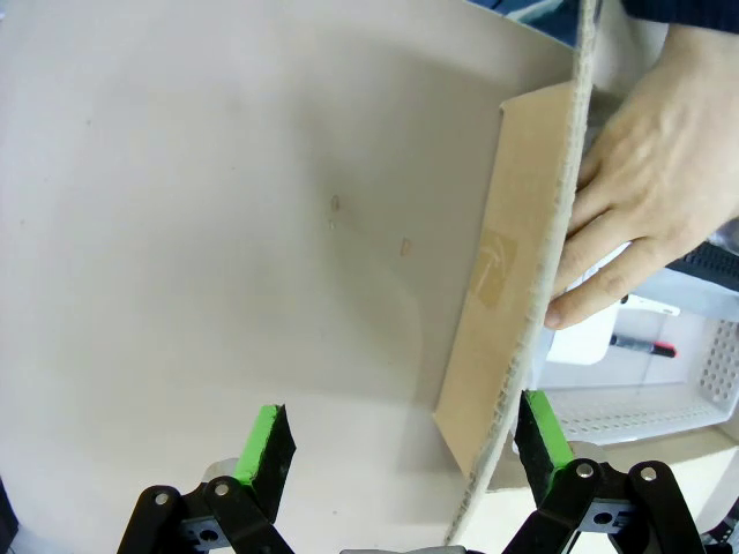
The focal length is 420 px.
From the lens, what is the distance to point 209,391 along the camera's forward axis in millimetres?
298

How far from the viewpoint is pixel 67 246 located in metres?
0.254

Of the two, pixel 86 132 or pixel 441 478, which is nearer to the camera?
pixel 86 132

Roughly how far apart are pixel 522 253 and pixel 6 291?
387mm

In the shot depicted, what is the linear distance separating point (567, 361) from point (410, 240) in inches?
6.77

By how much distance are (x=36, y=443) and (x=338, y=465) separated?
0.966 feet

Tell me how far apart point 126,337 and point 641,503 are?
320mm

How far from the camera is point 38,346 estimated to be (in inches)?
10.50

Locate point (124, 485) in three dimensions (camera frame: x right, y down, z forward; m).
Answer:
(-0.226, 0.187, 0.309)

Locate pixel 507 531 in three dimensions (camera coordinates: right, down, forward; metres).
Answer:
(0.147, 0.264, 0.375)

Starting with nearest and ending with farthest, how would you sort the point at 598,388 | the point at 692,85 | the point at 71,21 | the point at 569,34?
1. the point at 692,85
2. the point at 71,21
3. the point at 569,34
4. the point at 598,388

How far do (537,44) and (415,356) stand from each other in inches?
10.29

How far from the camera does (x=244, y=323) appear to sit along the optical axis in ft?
0.947

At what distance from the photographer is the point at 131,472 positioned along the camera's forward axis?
1.005 ft

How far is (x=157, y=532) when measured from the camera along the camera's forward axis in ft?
0.244

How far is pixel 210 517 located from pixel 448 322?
247 millimetres

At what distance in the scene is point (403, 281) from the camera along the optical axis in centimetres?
29.8

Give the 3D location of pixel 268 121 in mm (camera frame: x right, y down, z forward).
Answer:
(-66, -107, 257)

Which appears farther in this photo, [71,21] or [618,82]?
[618,82]

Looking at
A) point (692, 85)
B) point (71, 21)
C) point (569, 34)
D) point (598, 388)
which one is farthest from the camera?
point (598, 388)

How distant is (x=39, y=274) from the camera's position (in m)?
0.254

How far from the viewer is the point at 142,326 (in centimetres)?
27.7
